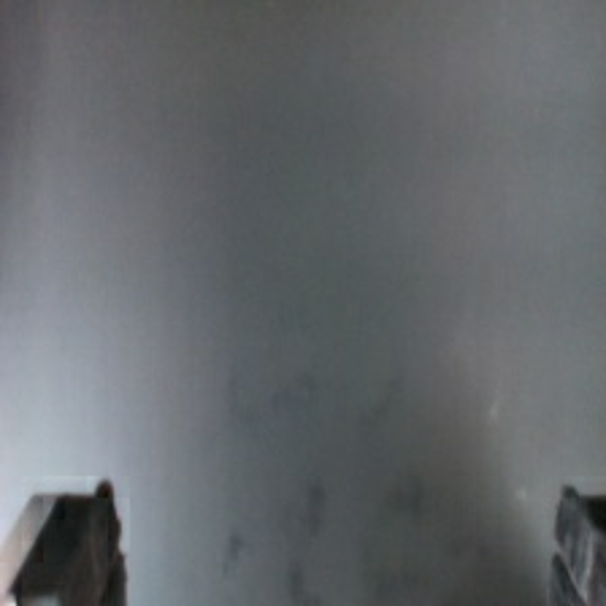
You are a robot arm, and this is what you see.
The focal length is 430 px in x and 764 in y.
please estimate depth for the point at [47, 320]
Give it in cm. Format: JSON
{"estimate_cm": 16.8}

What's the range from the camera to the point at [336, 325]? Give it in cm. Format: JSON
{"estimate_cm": 17.9}

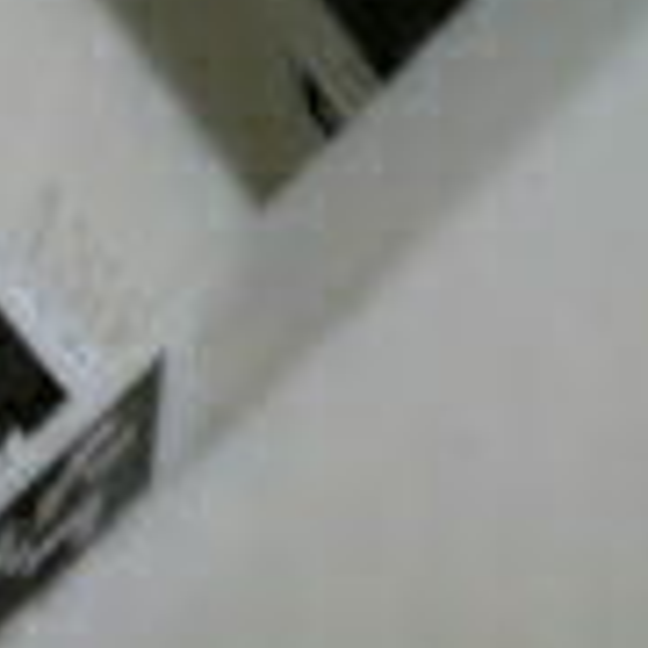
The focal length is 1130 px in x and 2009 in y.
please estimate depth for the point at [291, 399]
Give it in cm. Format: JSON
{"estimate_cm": 7.5}

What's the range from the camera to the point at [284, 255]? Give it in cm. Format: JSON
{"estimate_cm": 9.0}

